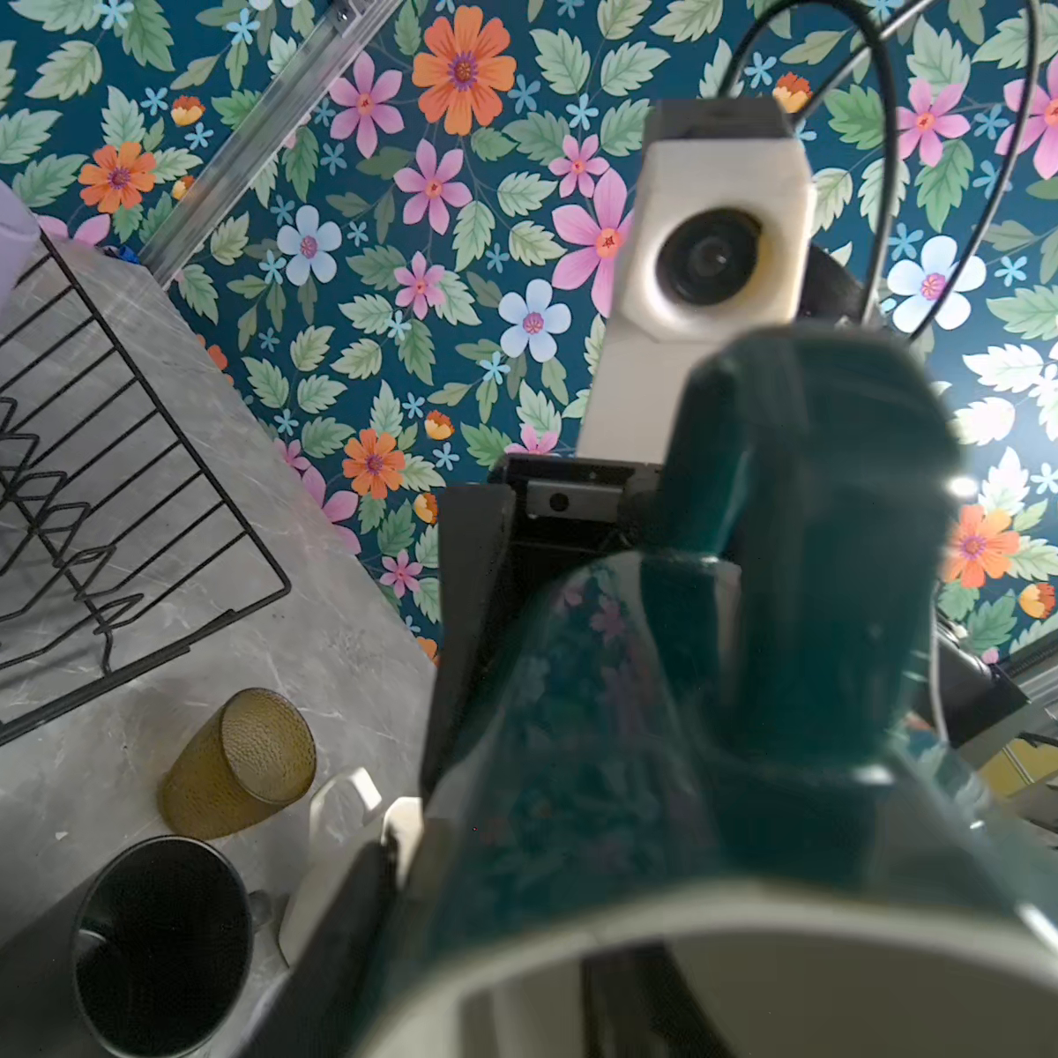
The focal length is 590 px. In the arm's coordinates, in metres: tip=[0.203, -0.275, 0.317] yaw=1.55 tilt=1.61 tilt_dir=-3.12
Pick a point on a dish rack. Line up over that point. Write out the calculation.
Dish rack: pixel (48, 589)
Going straight down, the gripper lands: below the image
Offset right in the image ≈ -0.117 m
Offset up in the image ≈ 0.290 m
Image right, in the arm's axes = (cos(yaw), sin(yaw)) = (cos(1.55), sin(1.55)) = (0.021, 1.000)
Image up, in the arm's axes = (-sin(yaw), cos(yaw)) = (-1.000, 0.021)
Move = offset right × image right + offset up × image up = -0.117 × (0.021, 1.000) + 0.290 × (-1.000, 0.021) = (-0.292, -0.111) m
New position = tip + move = (0.203, -0.275) + (-0.292, -0.111) = (-0.089, -0.386) m
Length of the move = √((-0.292)² + (-0.111)²) = 0.312 m
Lined up before moving (within 0.02 m)? 0.312 ≥ 0.02, so no
